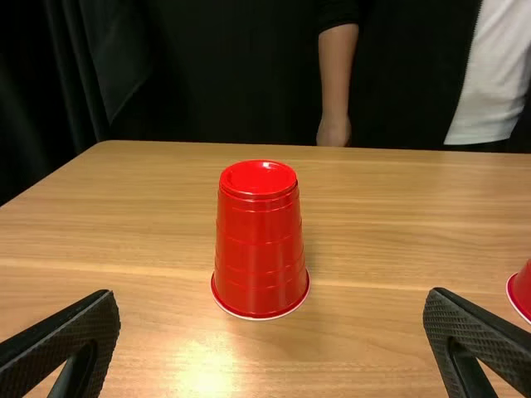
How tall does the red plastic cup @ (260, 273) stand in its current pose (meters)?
Around 0.114 m.

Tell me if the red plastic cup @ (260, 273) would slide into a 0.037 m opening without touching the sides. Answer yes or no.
No.

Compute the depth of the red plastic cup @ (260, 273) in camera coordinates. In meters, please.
Around 0.257 m.

